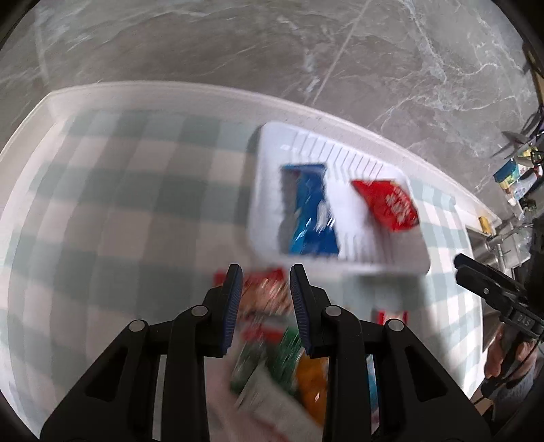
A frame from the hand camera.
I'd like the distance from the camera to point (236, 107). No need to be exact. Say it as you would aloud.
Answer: Twenty-seven centimetres
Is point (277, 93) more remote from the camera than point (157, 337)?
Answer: Yep
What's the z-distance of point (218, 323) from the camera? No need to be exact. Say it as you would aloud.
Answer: Seven centimetres
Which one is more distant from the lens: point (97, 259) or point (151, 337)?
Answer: Point (97, 259)
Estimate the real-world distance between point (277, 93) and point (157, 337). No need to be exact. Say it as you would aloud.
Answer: Thirty centimetres
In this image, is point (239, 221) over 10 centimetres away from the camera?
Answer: Yep
